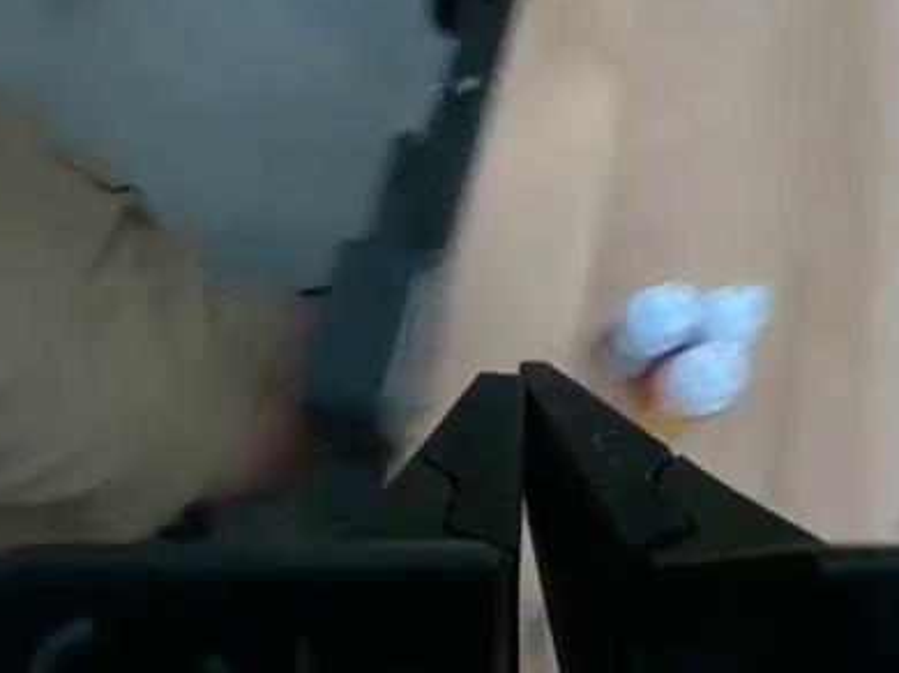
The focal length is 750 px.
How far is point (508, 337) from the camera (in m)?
0.233
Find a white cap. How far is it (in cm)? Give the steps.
Location: (706, 374)
Opposite edges: (662, 397), (748, 362)
Size in the image = sqrt((748 - 662)^2 + (397 - 362)^2) = 93 px
Physical size: about 2.4 cm
Distance = focal length * physical size / size in the image = 750 * 2.4 / 93 = 19.4 cm
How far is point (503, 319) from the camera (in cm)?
23.6
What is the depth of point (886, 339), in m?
0.238
